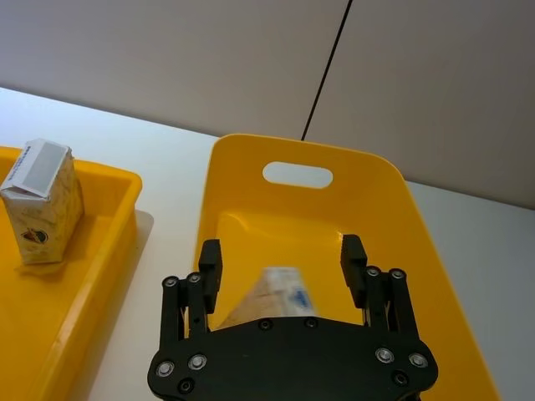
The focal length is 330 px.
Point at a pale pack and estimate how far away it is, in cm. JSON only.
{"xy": [39, 190], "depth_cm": 25.2}
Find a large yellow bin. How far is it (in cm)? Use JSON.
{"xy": [266, 223], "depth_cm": 40.9}
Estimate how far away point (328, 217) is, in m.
0.42
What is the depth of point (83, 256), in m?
0.33
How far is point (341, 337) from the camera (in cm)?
11.0
